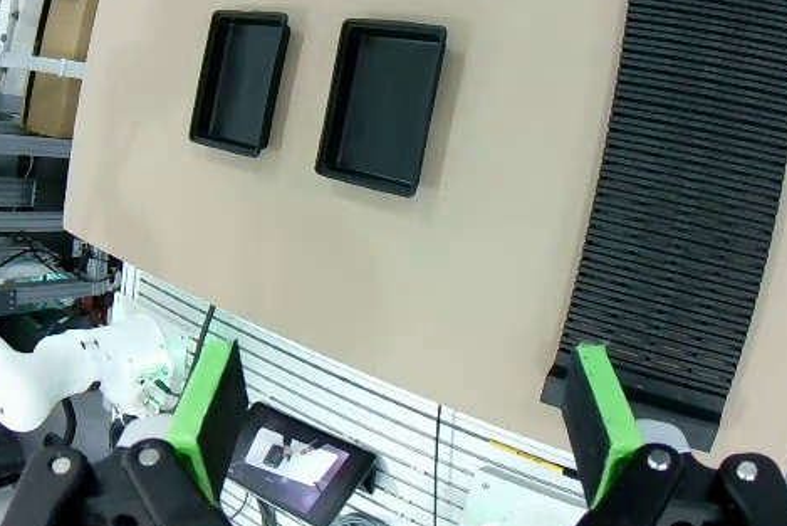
Query: Determine whether the shallow black rectangular plastic tray @ [386, 73] is narrower than 30 centimetres. True or false?
Result: True
Query: The length of the shallow black rectangular plastic tray @ [386, 73] is what? Report lengths in cm.
Result: Lengthwise, the shallow black rectangular plastic tray @ [386, 73] comes in at around 18.9 centimetres.
